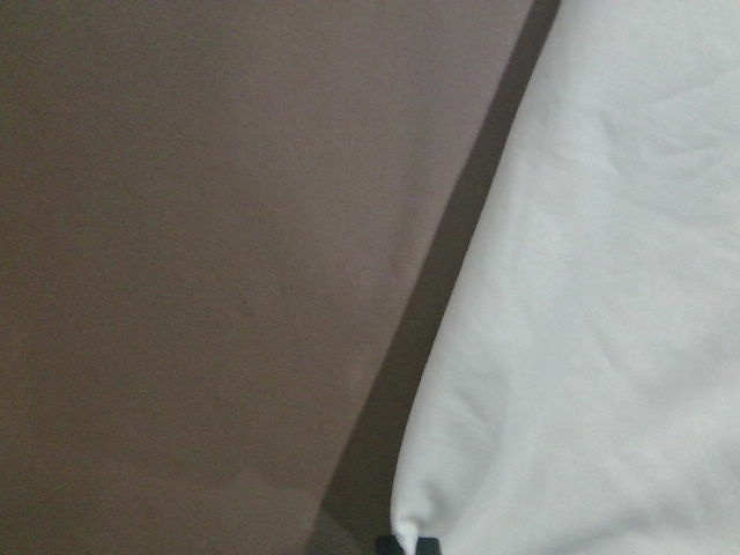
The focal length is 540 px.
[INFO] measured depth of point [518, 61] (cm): 17.1
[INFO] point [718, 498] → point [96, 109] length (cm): 23.2
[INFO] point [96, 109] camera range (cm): 15.8
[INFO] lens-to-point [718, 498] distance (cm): 17.7
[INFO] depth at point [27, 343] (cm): 15.7
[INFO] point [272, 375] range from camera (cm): 16.5
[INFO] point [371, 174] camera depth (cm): 16.7
